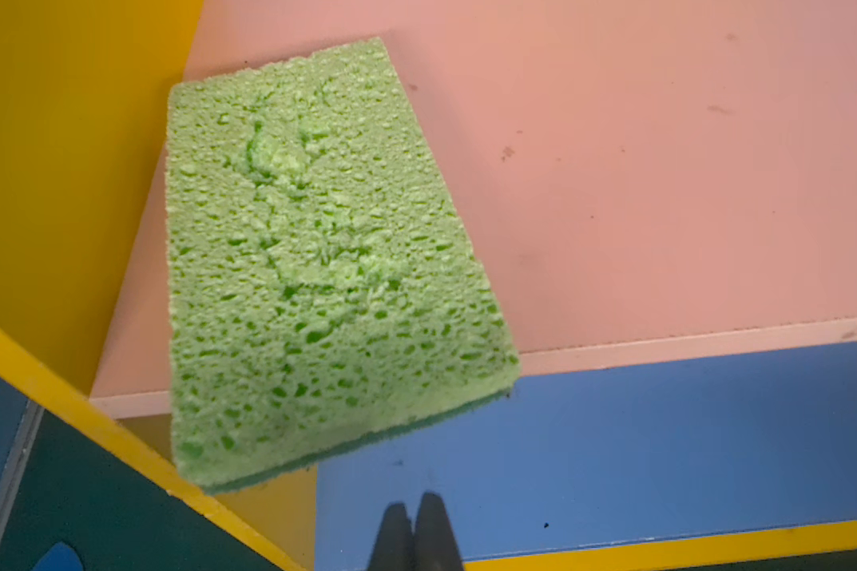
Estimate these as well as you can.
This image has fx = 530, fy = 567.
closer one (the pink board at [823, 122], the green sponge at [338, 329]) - The green sponge.
